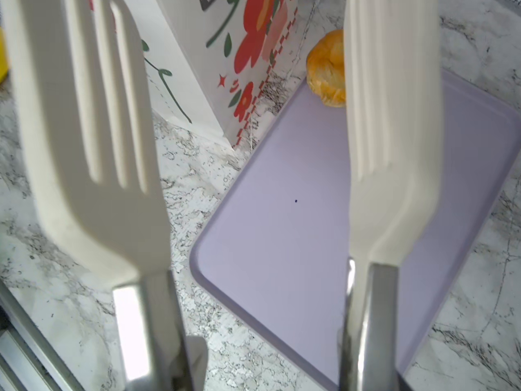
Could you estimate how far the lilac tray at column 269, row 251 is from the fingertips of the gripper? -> Something like 9.5 inches.
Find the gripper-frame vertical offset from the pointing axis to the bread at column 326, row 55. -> Go 2.9 inches up.
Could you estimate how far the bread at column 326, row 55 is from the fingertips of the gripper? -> Something like 12.1 inches.
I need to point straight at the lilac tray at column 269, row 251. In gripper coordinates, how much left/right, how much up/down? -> Shift 0.2 inches left and 5.0 inches down.
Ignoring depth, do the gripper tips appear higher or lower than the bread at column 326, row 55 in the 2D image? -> In the 2D image, the gripper tips appear lower than the bread at column 326, row 55.
